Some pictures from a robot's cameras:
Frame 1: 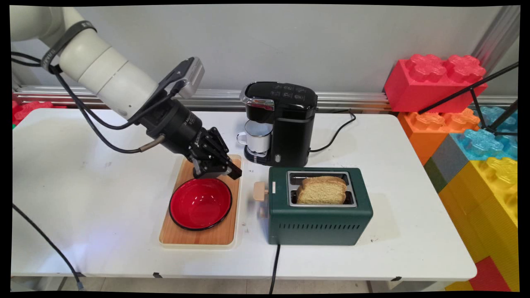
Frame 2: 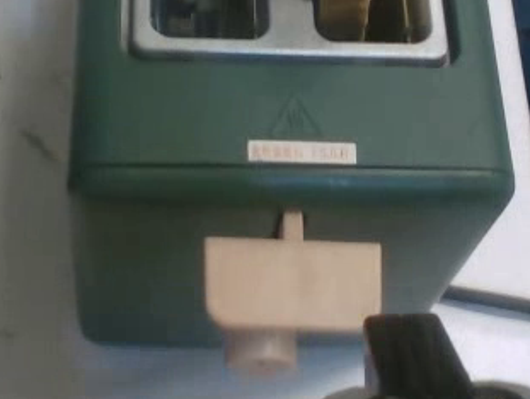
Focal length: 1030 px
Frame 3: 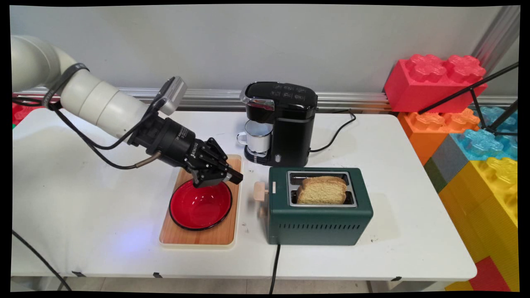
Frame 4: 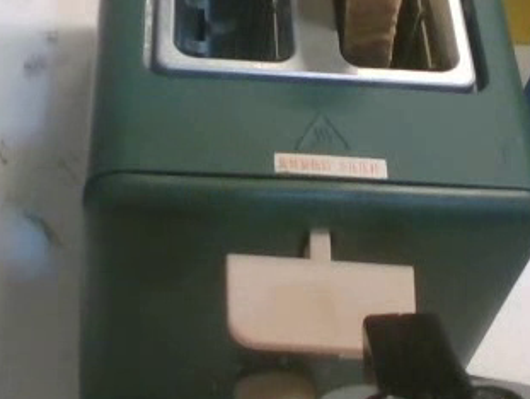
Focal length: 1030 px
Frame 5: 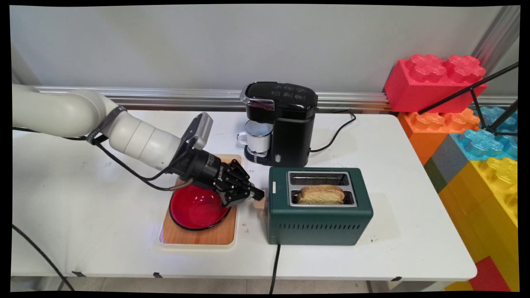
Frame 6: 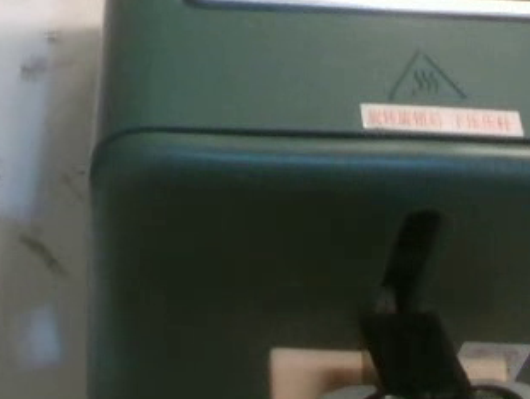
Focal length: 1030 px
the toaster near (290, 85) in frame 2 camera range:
11.4 in
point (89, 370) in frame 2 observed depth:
15.9 in
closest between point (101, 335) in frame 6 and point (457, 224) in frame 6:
Point (457, 224) in frame 6
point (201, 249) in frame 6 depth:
7.8 in
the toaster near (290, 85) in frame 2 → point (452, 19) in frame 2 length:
2.2 in
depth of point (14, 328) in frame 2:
16.0 in
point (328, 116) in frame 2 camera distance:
11.3 in
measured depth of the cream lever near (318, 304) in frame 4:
10.3 in
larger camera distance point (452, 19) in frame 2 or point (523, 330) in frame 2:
Point (523, 330) in frame 2
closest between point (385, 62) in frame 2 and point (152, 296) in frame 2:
Point (385, 62) in frame 2
